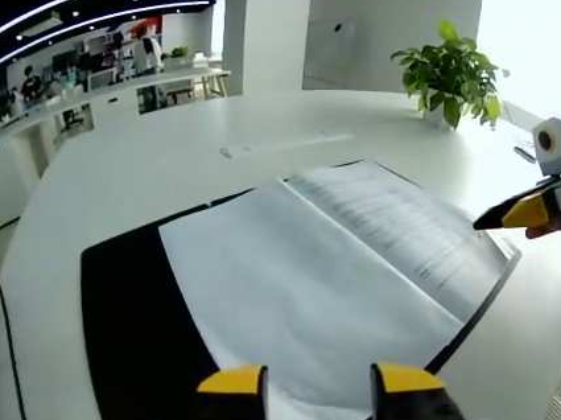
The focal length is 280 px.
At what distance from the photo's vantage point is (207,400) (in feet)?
0.242

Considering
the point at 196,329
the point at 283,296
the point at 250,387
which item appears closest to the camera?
the point at 250,387

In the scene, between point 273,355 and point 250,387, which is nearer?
point 250,387

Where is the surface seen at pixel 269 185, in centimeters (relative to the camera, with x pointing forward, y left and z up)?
(38.3, 1.5, 3.4)

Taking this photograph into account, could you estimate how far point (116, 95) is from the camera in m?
1.800

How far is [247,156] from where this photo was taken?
0.499m

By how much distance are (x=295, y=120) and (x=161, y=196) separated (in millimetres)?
437

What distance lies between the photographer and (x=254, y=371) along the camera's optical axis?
95 millimetres

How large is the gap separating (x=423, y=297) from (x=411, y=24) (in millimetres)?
2939

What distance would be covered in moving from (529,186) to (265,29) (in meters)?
2.720

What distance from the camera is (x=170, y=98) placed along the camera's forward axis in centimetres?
385.4

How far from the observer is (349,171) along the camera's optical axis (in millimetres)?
432

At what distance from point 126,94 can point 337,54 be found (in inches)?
92.96

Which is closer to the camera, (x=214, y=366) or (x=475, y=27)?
(x=214, y=366)

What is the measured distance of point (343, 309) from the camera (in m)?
0.218

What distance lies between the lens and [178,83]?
3.741 meters

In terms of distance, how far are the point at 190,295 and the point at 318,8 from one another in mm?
3914

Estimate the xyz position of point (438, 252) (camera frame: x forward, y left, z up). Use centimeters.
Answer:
(26.5, -17.1, -4.4)

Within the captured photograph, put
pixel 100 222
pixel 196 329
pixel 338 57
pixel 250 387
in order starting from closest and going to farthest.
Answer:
pixel 250 387 → pixel 196 329 → pixel 100 222 → pixel 338 57

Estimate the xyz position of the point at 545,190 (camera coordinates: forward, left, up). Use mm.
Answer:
(167, -238, 26)

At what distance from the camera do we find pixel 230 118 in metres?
0.738

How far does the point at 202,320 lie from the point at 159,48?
475.3 cm

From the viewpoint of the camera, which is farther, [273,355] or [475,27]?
[475,27]
